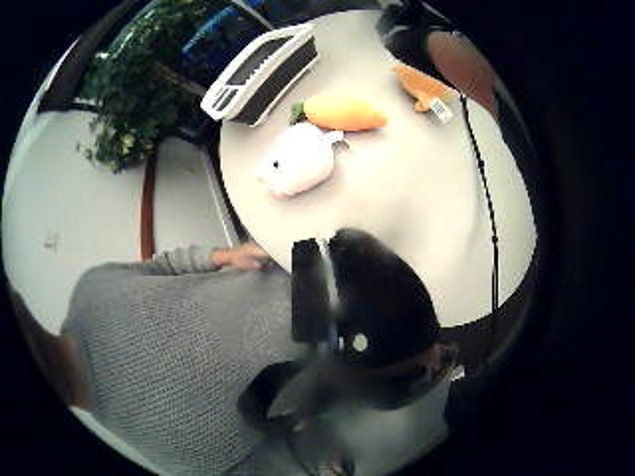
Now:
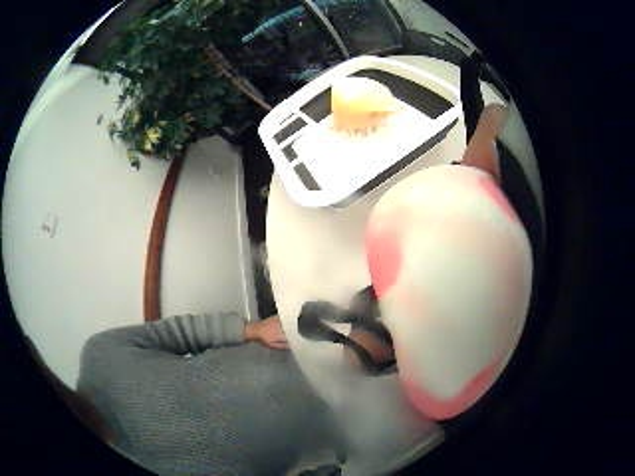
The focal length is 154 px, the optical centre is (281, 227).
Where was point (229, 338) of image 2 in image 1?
[213, 270]
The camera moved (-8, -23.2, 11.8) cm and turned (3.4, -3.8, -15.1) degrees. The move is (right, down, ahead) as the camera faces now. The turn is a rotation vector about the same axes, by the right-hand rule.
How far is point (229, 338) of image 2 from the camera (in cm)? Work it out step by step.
Same point in image 1: (213, 270)
Lens distortion: too large to triangulate
Estimated depth ≈ 40.4 cm
